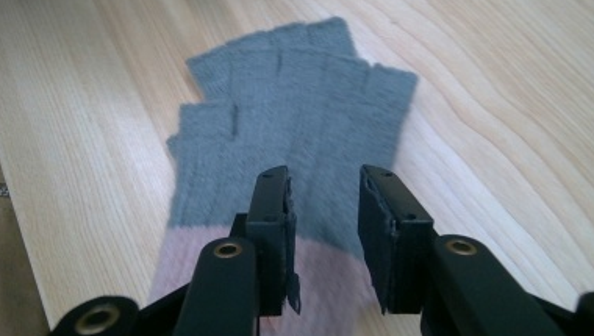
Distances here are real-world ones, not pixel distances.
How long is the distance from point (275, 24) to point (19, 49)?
0.525 feet

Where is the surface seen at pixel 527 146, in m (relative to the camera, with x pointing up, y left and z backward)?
(0.011, -0.118, -0.174)

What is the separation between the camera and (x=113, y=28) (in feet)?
0.688

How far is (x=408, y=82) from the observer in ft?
0.581

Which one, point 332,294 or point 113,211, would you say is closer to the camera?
point 332,294

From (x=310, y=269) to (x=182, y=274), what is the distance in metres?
0.053

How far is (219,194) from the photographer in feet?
0.506

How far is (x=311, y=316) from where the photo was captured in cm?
14.4

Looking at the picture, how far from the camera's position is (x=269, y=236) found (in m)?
0.074

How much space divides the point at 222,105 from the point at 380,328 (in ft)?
0.430

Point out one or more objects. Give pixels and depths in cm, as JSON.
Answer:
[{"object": "glove", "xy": [294, 100], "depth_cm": 17.3}]

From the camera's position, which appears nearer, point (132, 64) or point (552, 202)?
point (552, 202)

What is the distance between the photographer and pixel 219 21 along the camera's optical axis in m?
0.207

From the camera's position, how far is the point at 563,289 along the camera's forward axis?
152 mm

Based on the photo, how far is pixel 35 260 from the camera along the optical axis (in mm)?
168

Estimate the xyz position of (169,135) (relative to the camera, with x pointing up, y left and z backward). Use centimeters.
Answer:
(1.8, 6.9, -18.5)

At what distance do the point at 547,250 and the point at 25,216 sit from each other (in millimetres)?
259
